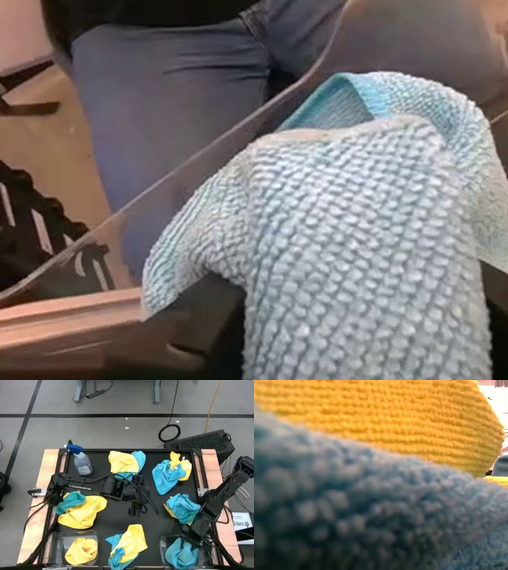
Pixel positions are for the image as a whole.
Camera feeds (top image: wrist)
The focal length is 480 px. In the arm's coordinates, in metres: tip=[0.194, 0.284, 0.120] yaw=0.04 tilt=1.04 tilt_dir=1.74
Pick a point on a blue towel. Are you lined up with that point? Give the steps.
Blue towel: at (349, 231)
Going straight down, the gripper lands at: (354, 257)
Gap right in the picture ≈ 0.003 m
Gap up in the picture ≈ -0.013 m, after correcting for the viewing angle (in raw pixels, the point is above the landing spot)
Picture right, in the arm's axes = (cos(yaw), sin(yaw)) = (cos(0.04), sin(0.04)) = (0.999, 0.040)
Picture up, in the arm's axes = (-sin(yaw), cos(yaw)) = (-0.040, 0.999)
Move = gap right × picture right + gap up × picture up = 0.003 × (0.999, 0.040) + (-0.013) × (-0.040, 0.999) = (0.004, -0.013) m
New position = tip + move = (0.194, 0.284) + (0.004, -0.013) = (0.198, 0.271) m
Length of the move = √(0.004² + (-0.013)²) = 0.014 m
Lined up (within 0.02 m)? 0.014 < 0.02, so yes
